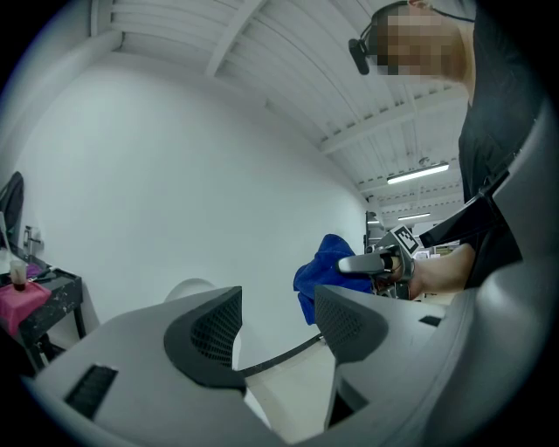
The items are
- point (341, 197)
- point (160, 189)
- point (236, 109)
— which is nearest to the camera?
point (160, 189)

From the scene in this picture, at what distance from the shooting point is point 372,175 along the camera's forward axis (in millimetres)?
2291

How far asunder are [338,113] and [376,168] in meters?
1.428

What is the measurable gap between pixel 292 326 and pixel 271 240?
80.1 centimetres

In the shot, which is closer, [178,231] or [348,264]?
[348,264]

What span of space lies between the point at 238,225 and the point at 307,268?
703mm

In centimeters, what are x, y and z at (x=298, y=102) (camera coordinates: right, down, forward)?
(21.2, -140.1, 121.6)

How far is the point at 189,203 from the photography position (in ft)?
2.102

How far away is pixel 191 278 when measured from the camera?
541mm

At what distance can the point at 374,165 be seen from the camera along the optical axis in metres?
2.031

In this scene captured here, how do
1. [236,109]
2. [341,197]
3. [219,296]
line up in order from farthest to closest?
[341,197] → [236,109] → [219,296]

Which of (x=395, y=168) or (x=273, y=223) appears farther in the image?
(x=395, y=168)

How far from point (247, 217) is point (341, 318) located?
86.2cm

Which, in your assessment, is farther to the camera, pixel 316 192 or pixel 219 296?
pixel 316 192

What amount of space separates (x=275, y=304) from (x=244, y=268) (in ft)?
1.302

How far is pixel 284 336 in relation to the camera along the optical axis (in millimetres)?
906

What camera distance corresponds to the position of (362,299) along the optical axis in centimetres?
6.3

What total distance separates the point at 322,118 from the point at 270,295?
2030mm

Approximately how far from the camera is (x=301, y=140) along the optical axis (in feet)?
5.057

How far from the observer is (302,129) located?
62.28 inches

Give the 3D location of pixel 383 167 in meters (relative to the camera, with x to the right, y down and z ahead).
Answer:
(1.945, -1.049, 2.015)

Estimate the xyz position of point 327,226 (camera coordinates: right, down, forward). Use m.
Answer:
(0.588, 0.050, 1.563)

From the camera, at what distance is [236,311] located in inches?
3.27
